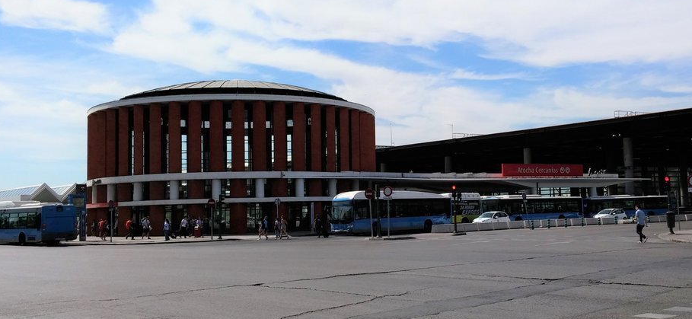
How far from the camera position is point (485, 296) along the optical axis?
1193 cm

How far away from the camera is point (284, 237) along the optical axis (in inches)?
1873

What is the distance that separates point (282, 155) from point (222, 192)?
627 centimetres

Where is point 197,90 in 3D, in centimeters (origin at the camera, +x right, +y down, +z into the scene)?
(-1360, -634, 5944)

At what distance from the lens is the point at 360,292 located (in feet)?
41.8

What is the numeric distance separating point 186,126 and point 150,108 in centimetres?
363

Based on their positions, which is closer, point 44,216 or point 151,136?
point 44,216

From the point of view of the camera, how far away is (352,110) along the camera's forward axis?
65.8 metres

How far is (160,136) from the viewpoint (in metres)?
58.8

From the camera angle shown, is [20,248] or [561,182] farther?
[561,182]

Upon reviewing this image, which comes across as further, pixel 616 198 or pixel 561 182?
pixel 561 182

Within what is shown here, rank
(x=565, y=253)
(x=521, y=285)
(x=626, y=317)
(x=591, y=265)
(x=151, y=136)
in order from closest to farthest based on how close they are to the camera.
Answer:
1. (x=626, y=317)
2. (x=521, y=285)
3. (x=591, y=265)
4. (x=565, y=253)
5. (x=151, y=136)

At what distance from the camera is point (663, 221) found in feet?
192

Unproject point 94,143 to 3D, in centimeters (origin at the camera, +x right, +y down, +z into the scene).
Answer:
(-2491, -158, 6404)

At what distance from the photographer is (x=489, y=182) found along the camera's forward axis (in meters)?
70.3

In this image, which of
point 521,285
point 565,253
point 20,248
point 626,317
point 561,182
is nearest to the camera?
point 626,317

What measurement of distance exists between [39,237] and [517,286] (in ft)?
122

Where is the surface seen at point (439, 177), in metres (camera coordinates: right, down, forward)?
(9.60, 1.87, 66.96)

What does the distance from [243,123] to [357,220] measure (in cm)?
1831

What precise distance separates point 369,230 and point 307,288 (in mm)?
32221

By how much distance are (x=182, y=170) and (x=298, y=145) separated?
10682mm

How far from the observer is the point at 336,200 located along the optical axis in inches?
1847

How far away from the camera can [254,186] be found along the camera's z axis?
191 feet
